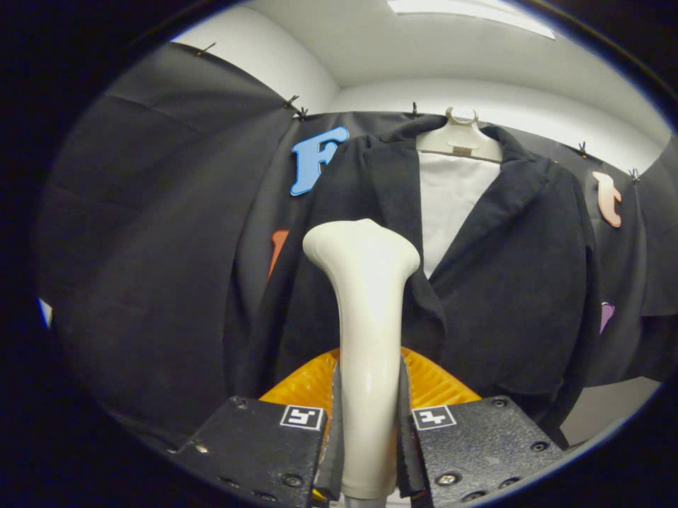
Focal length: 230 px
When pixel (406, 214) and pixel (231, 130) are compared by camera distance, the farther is pixel (231, 130).
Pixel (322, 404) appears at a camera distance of 8cm.
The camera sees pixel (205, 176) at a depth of 65cm.
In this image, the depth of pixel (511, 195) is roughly 19cm.
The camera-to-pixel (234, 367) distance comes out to 67cm.
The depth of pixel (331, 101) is 172cm.
